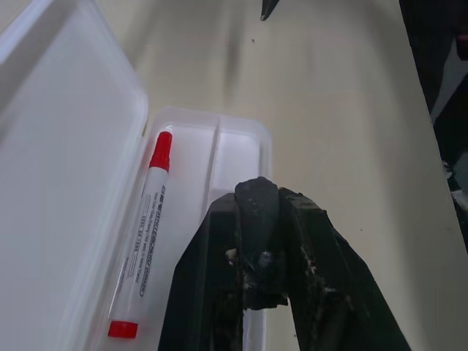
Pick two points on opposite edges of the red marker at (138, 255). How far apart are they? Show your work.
Real size ≈ 12.6 cm
Edge pixels: (121, 337), (166, 131)
Size in pixels = √((166 - 121)² + (337 - 131)²) = 211 px
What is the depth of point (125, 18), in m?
0.270
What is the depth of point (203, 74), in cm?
24.5
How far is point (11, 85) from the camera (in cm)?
10.4
